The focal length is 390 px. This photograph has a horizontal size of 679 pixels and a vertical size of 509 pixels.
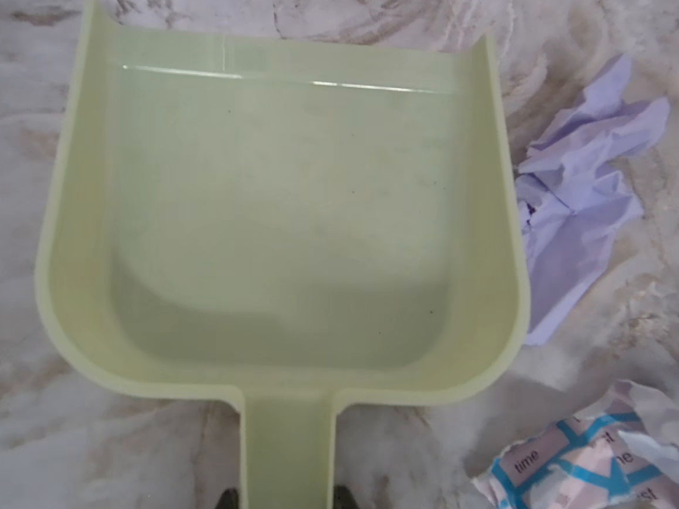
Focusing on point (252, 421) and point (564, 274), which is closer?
point (252, 421)

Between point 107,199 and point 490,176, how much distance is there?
11.4cm

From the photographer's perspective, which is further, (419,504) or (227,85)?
(227,85)

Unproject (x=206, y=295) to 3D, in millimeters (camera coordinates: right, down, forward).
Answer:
(-39, 11, 110)

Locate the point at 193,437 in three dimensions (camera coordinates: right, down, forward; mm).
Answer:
(-41, 47, 101)

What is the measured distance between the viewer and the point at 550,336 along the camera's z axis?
123mm

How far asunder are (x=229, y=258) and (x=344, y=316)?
0.038 m

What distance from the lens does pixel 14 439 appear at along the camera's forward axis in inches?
3.59

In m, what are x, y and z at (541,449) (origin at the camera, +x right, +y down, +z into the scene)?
(0.053, 0.049, 0.110)

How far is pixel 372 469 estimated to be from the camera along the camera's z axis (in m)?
0.108

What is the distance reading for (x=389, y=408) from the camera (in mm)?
114

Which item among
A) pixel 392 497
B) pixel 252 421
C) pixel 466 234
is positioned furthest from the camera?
pixel 466 234

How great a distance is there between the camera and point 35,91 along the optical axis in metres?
0.118

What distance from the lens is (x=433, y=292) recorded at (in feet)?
0.406

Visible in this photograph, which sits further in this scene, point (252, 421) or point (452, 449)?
point (452, 449)

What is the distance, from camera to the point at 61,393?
3.80 inches

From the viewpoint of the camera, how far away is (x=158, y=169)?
0.117m

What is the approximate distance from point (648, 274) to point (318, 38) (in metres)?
0.131

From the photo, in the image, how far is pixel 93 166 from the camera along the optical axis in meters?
0.107

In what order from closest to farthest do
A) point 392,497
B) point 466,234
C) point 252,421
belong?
point 252,421
point 392,497
point 466,234

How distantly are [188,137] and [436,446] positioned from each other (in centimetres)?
11.4

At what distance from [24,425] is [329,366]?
85mm
